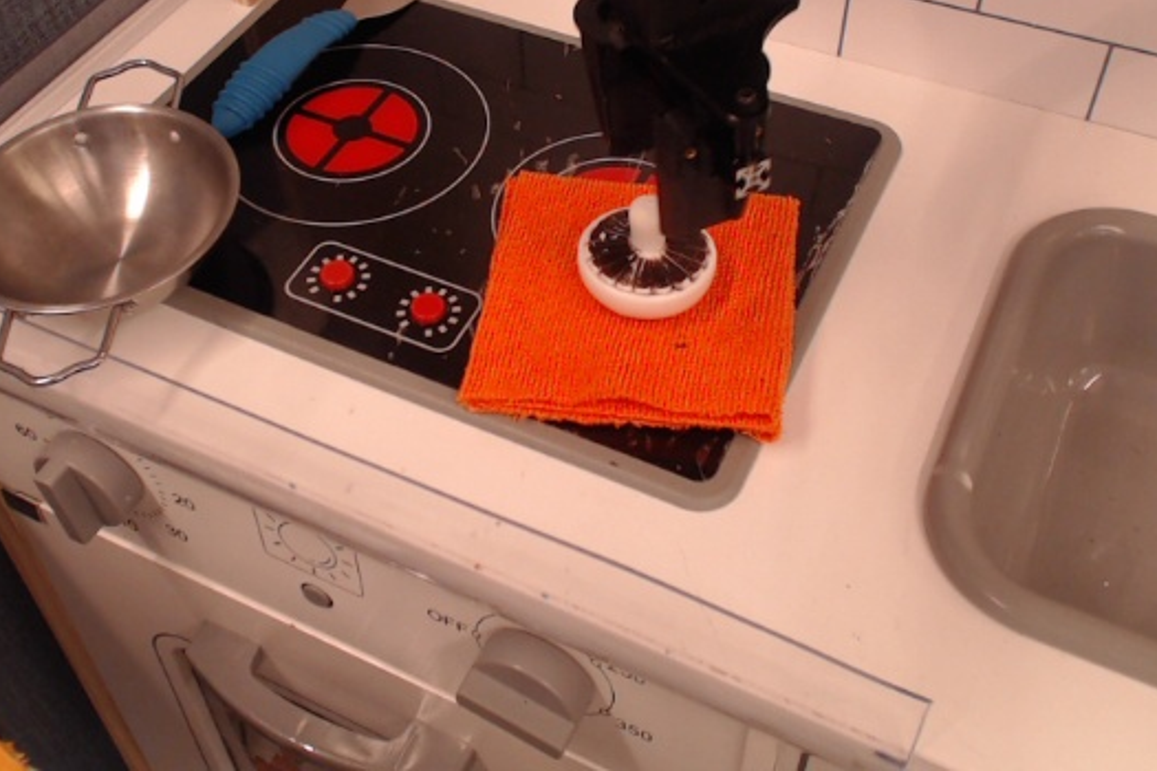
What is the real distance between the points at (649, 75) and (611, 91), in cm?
2.3
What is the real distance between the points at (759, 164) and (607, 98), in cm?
7.7
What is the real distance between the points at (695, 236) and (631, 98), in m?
0.055
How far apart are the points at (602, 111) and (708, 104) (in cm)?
6.6
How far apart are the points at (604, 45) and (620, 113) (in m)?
0.028
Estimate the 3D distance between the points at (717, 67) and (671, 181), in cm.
3.8
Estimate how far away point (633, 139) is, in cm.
43.0
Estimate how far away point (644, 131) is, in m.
0.430
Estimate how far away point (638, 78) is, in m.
0.416
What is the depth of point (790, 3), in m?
0.370
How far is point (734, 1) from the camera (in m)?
0.362
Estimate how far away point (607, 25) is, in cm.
40.2
